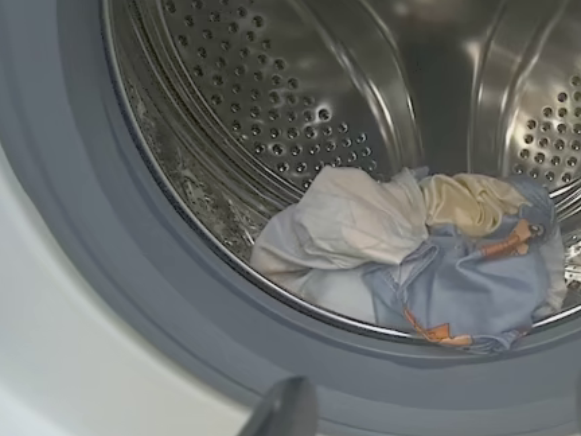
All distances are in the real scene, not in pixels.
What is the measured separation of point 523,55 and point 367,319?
27.9 centimetres

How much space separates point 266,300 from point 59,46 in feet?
0.528

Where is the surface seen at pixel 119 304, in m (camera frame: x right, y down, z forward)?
(-0.066, 0.035, 0.284)

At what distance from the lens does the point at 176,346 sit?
29.3 cm

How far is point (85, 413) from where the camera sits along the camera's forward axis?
12.46 inches

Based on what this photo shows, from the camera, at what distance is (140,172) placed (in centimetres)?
30.3

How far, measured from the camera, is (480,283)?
353 millimetres

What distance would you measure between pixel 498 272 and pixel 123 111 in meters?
0.203

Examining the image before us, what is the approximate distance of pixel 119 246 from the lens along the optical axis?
0.897 feet

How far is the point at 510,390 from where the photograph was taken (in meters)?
0.306

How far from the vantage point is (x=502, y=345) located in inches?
13.34

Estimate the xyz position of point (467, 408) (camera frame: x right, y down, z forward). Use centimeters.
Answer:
(8.3, 9.2, 30.4)

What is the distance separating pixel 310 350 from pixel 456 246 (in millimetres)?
108

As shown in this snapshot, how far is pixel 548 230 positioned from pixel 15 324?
272 millimetres

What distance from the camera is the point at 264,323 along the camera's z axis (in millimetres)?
329

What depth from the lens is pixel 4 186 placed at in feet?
0.864

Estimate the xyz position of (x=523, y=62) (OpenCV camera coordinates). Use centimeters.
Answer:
(18.9, -13.0, 52.6)

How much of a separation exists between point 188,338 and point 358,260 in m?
0.134
